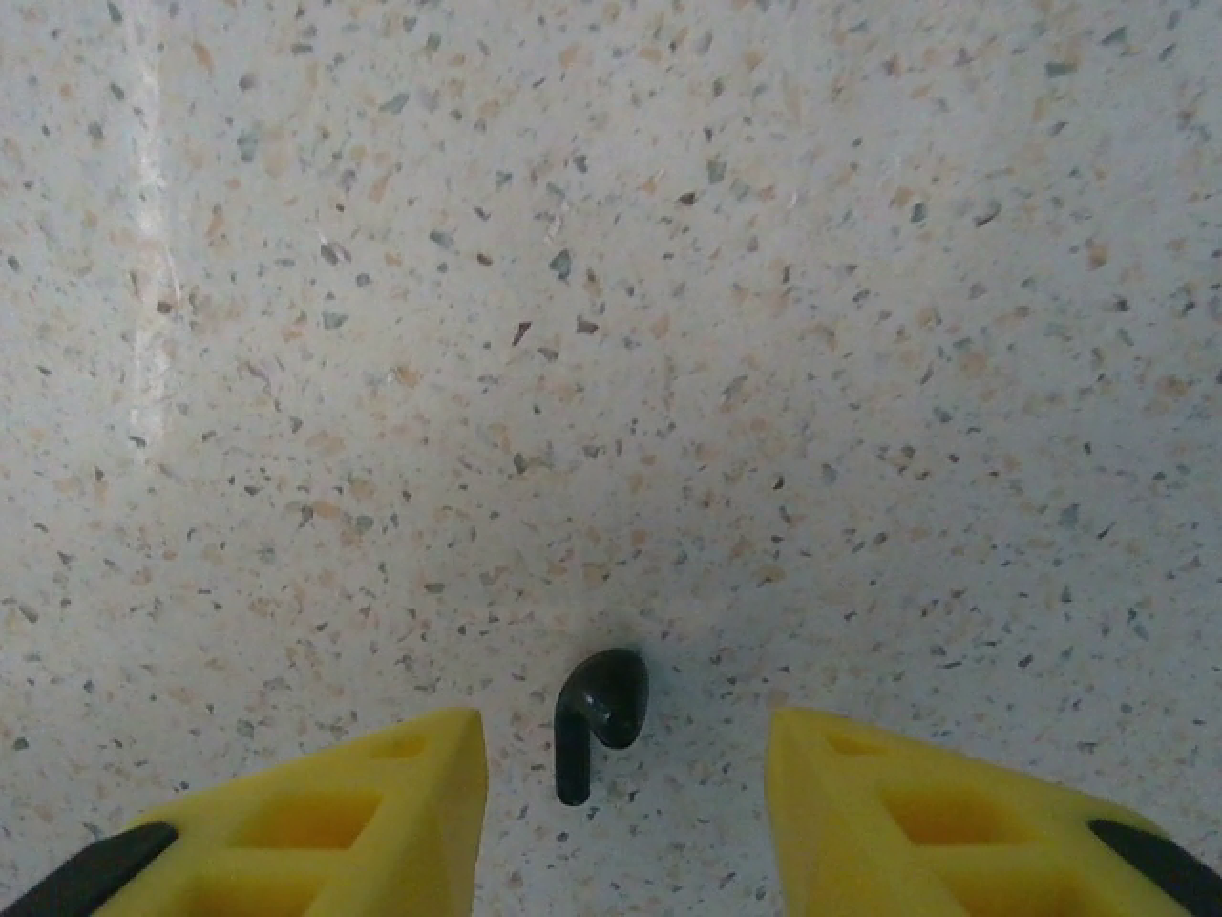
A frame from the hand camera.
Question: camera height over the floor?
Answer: About 11.8 cm.

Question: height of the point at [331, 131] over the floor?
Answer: About 0.0 cm.

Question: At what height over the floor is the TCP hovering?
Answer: About 3.7 cm.

